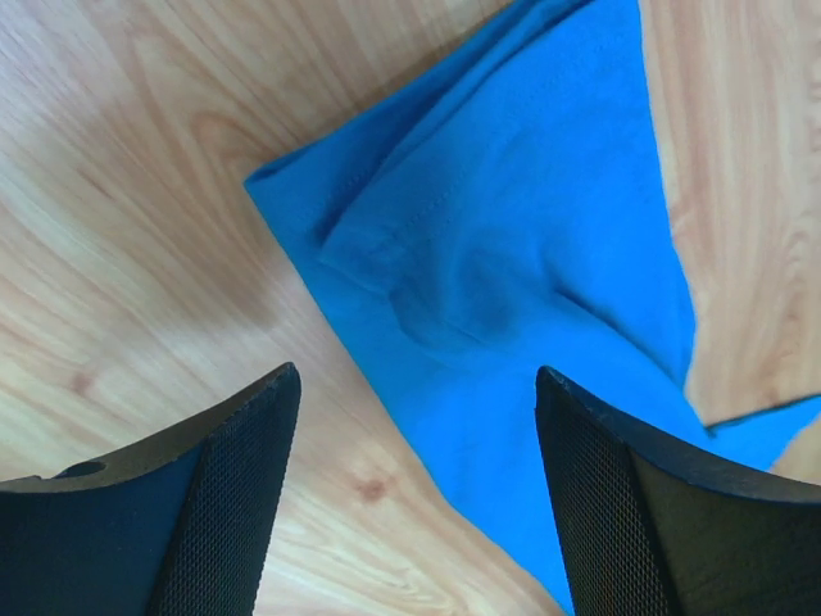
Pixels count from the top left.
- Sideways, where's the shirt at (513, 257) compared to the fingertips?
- Something like 34mm to the right.
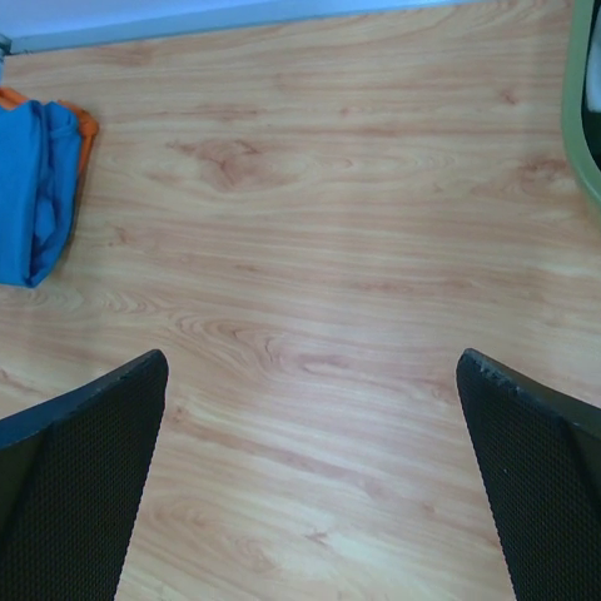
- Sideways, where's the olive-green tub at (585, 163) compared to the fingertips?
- Something like 127mm to the right.
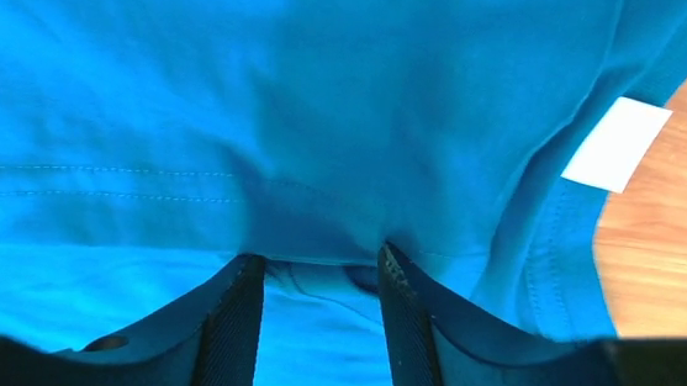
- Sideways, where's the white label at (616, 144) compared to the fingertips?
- Something like 82mm to the right.
